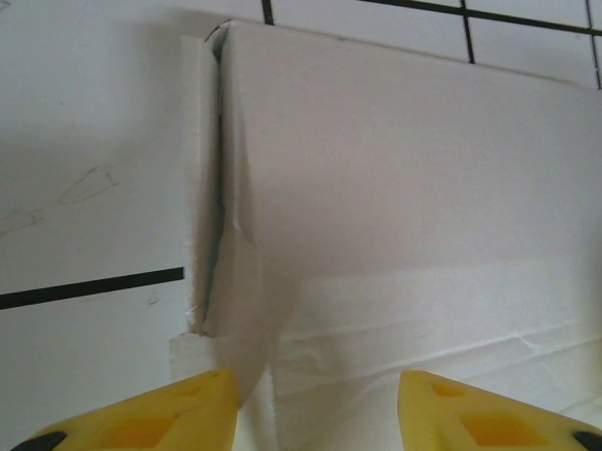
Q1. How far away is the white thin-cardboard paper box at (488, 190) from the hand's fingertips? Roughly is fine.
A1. 124 millimeters

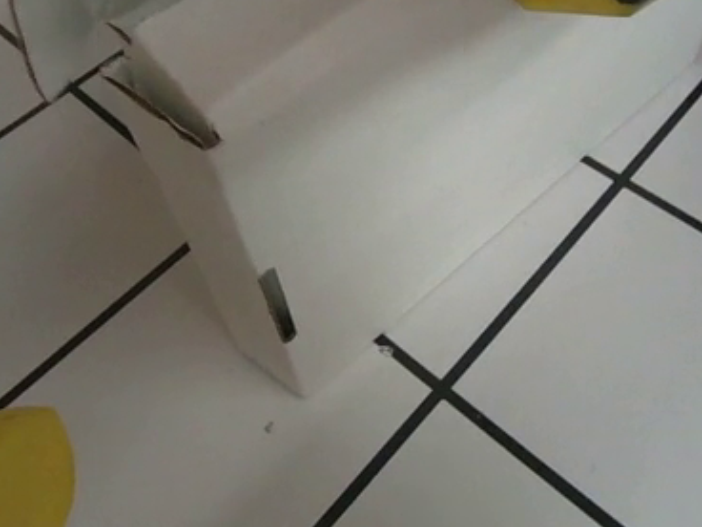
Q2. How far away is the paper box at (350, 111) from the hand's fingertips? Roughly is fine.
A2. 72 millimeters

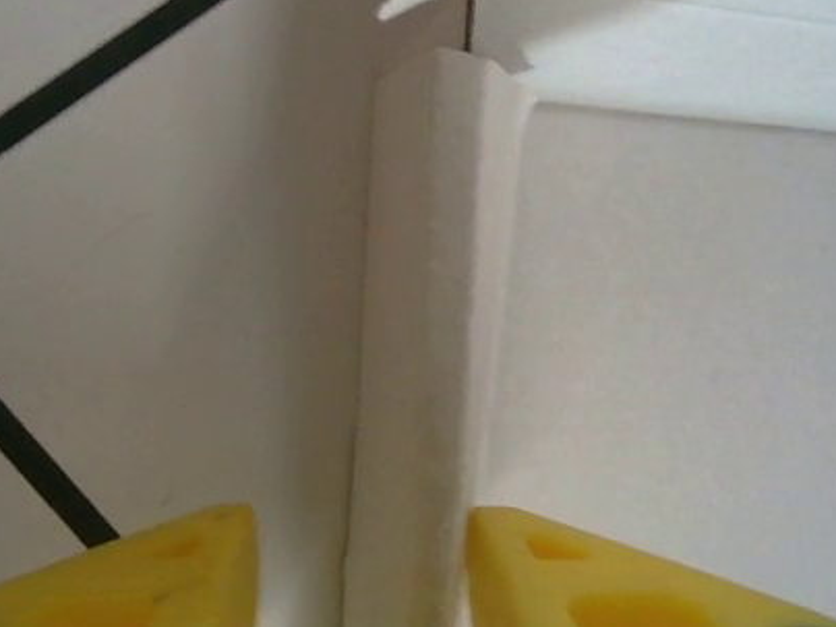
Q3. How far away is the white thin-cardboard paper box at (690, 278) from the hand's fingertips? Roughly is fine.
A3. 66 millimeters

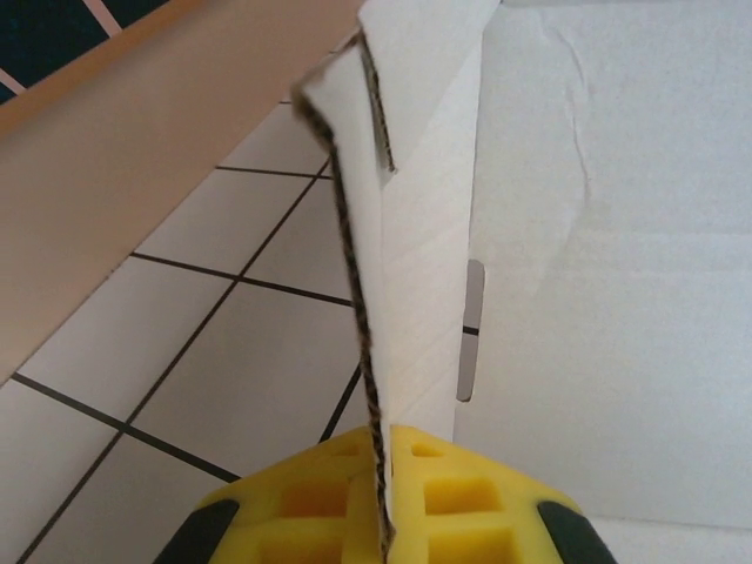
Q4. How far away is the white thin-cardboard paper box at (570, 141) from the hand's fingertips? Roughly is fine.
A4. 131 millimeters

